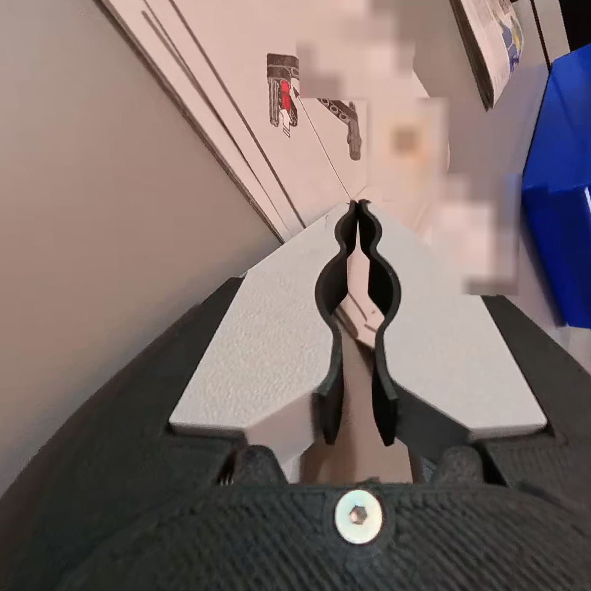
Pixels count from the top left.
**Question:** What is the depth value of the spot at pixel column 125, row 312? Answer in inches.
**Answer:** 4.0

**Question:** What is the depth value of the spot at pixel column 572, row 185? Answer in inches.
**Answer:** 10.0

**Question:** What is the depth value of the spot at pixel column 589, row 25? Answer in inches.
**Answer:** 46.3

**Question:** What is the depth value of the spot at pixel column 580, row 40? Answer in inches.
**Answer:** 48.2

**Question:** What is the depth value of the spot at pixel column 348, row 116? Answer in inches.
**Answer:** 5.8

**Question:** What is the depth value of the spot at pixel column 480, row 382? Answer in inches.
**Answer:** 2.7

